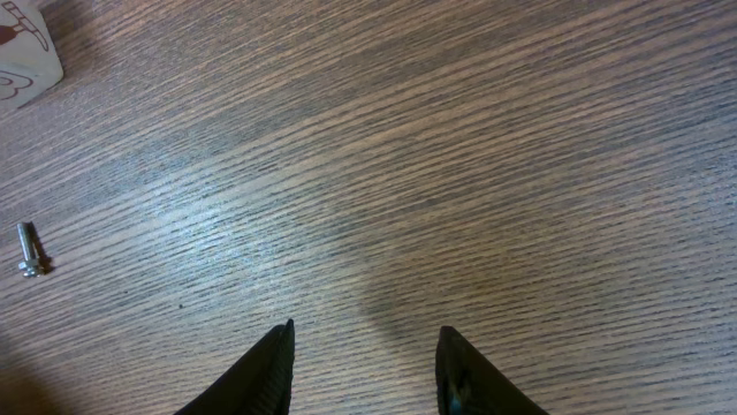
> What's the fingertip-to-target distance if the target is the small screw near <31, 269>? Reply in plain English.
Distance from the claw tips to the small screw near <31, 269> is estimated at 144 millimeters.
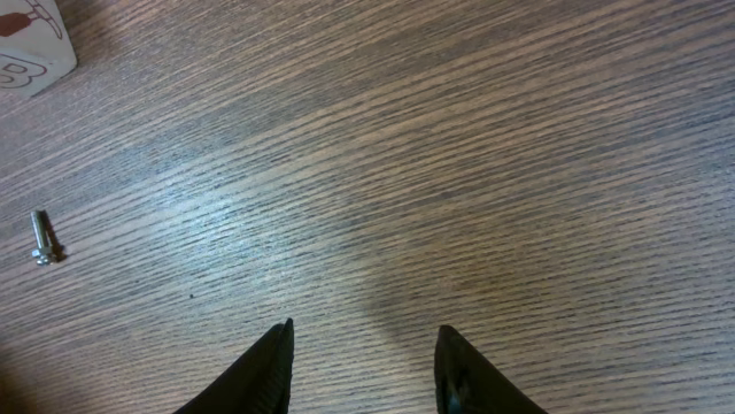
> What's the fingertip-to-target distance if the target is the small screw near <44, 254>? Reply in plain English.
Distance from the claw tips to the small screw near <44, 254> is estimated at 142 millimeters.
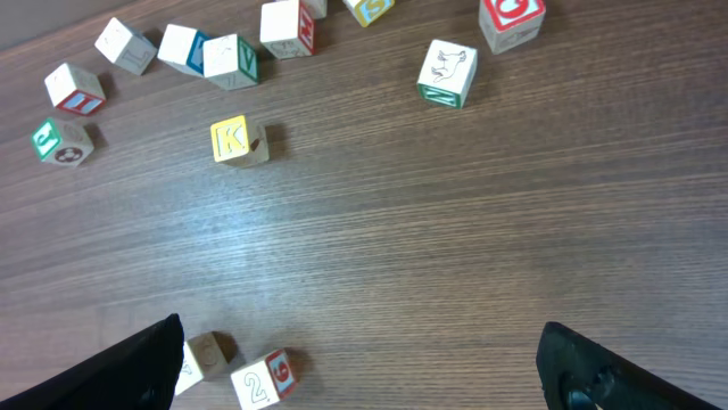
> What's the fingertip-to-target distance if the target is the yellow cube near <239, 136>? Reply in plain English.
Distance from the claw tips to the yellow cube near <239, 136> is estimated at 213 millimeters.
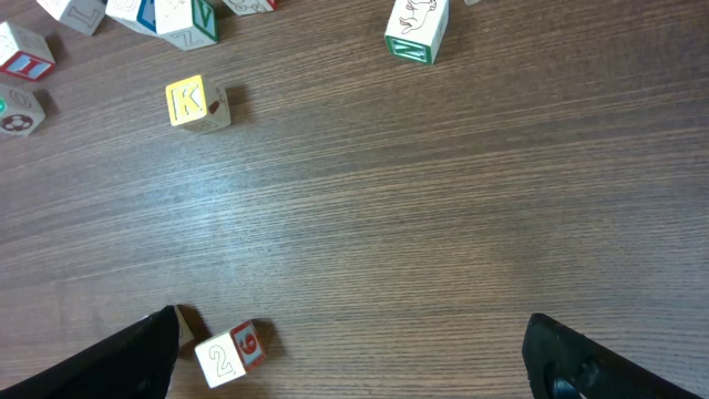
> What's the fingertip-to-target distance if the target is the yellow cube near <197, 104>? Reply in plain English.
Distance from the claw tips to the yellow cube near <197, 104> is estimated at 206 millimeters.
